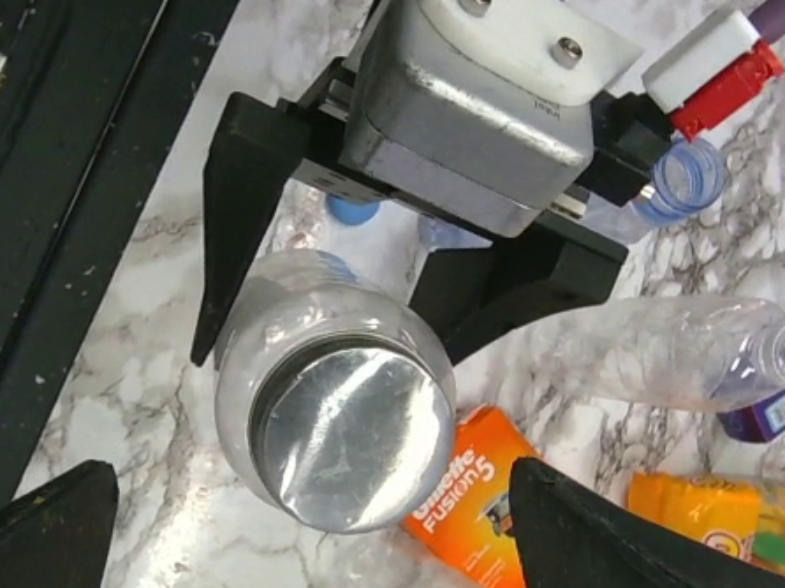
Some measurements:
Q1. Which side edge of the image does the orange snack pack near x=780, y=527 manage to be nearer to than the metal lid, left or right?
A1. right

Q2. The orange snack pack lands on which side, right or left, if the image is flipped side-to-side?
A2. left

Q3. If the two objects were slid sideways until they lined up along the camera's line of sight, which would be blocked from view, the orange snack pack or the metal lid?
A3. the orange snack pack

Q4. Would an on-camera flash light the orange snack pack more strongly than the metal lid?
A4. no

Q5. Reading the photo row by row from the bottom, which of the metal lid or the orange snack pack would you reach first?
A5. the orange snack pack

